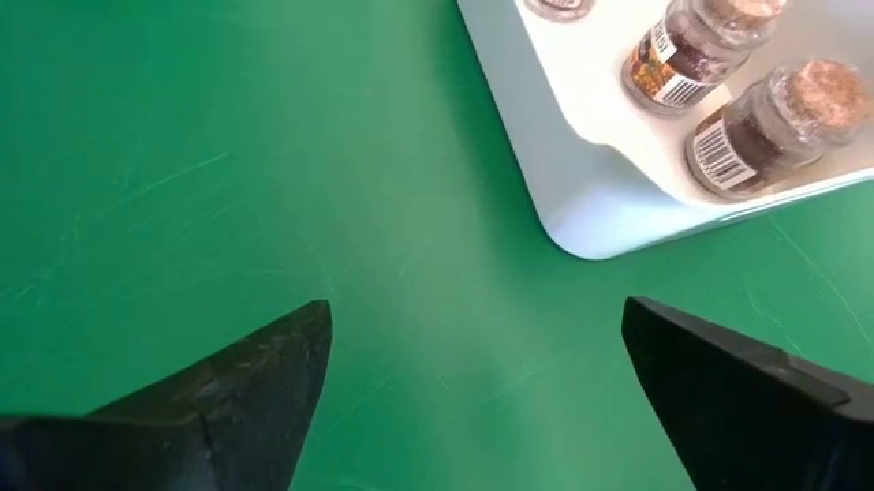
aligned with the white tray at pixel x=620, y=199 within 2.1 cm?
no
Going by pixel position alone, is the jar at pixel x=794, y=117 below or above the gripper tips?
In the photo, the jar at pixel x=794, y=117 is above the gripper tips.
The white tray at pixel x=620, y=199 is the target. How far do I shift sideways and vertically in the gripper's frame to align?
The alignment correction needed for the white tray at pixel x=620, y=199 in the gripper's frame is 4.7 cm right and 2.1 cm up.
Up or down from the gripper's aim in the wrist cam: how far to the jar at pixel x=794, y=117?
In the wrist view, the vertical jog that puts the tool tip in line with the jar at pixel x=794, y=117 is 4.3 cm up.
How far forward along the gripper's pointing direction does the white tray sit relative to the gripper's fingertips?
The along-axis distance from the fingertips to the white tray works out to 3.9 cm.
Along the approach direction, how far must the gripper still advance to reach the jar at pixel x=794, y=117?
Along the gripper's pointing direction, the jar at pixel x=794, y=117 lies ahead of the fingertips by 7.2 cm.
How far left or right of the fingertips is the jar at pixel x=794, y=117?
Relative to the jaws, the side-to-side position of the jar at pixel x=794, y=117 is 12.1 cm right.
